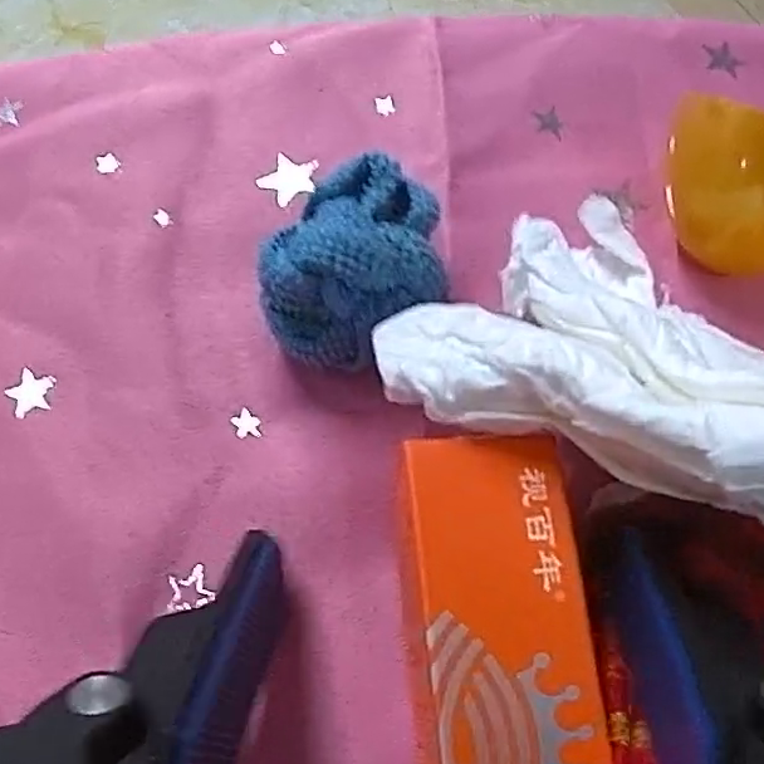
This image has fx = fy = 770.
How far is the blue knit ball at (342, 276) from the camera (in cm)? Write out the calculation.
Actual span ≈ 3.9 cm
Opposite edges: (275, 337), (433, 195)
Span in the image = √((433 − 275)² + (337 − 195)²) = 212 px
Depth = focal length × actual span / span in the image = 770 × 3.9 / 212 = 14.2 cm
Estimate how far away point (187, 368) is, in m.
0.147
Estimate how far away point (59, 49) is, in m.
1.401
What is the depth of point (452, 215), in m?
0.168
